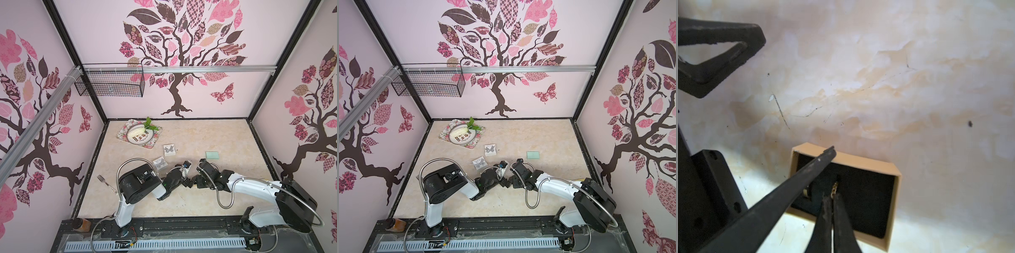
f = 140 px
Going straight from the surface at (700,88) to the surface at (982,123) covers 9 in.
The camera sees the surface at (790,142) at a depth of 5 in.
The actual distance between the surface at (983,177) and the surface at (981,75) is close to 3 in.
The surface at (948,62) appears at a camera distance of 5 in.
